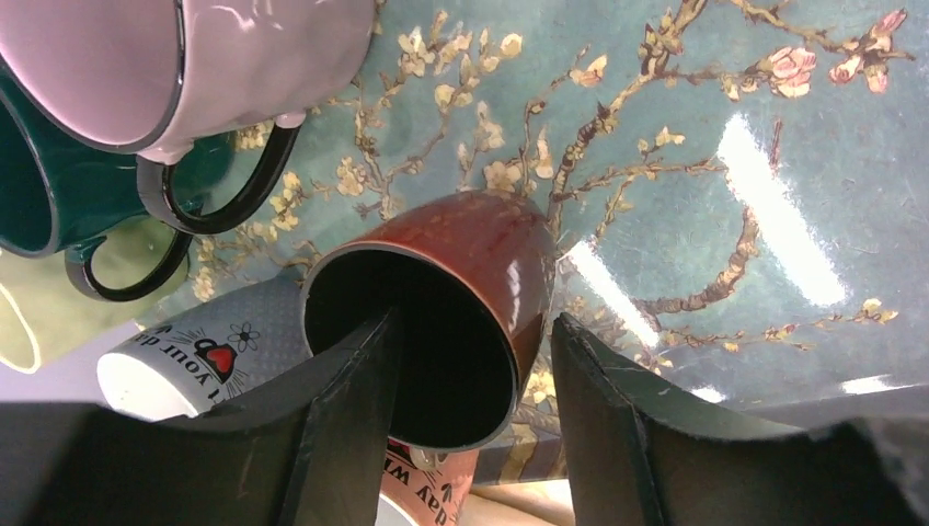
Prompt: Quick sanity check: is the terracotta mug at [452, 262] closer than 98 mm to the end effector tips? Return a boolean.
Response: True

